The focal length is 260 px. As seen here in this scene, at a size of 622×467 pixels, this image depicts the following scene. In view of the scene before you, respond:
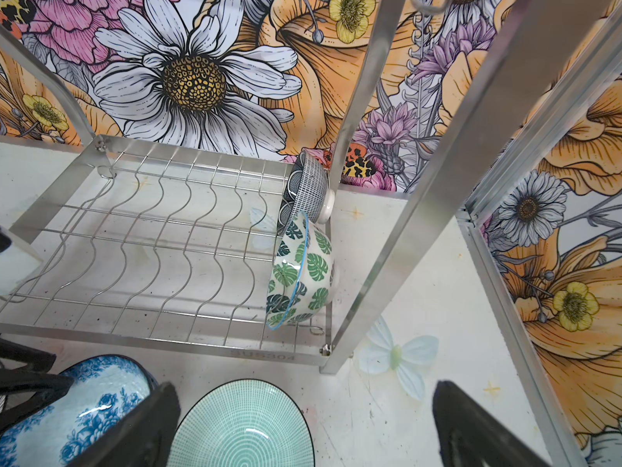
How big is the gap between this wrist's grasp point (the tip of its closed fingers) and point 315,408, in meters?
0.228

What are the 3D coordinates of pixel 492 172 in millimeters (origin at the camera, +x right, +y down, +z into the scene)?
(352, -108, 521)

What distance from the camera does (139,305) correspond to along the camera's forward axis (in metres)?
0.320

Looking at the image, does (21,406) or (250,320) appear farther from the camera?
(250,320)

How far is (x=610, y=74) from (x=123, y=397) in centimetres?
68.5

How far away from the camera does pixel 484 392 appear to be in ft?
1.050

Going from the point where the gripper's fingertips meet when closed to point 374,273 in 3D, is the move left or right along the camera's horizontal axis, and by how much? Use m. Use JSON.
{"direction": "right", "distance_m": 0.043}

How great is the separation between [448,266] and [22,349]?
51.4 centimetres

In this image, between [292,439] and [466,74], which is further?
[466,74]

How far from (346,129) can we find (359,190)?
8.04 inches

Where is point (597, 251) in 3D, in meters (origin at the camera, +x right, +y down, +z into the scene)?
(0.385, 0.023, 0.359)

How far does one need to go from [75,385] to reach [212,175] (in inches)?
11.78

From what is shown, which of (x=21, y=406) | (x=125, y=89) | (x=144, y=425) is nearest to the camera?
(x=144, y=425)

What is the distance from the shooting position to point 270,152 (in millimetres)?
512

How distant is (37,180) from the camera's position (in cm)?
42.2

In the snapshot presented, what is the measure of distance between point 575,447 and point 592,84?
456 mm

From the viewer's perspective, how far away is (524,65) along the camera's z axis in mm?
82

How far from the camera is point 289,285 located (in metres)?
0.328

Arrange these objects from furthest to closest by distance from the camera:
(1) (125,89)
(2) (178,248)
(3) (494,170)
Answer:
(3) (494,170) > (1) (125,89) > (2) (178,248)

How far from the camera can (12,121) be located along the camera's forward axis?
18.99 inches

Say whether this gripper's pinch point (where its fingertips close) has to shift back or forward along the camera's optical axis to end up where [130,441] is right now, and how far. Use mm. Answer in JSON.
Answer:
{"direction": "back", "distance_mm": 27}

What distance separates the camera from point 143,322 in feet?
1.009

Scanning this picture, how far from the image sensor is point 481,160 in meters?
0.104

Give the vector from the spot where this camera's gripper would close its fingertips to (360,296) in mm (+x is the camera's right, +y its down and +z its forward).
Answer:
(38, -12, 96)

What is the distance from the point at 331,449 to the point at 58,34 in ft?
2.051

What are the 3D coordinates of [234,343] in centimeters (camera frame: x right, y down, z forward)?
(-9.4, 12.5, 31.0)

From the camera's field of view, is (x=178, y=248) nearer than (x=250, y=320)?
No
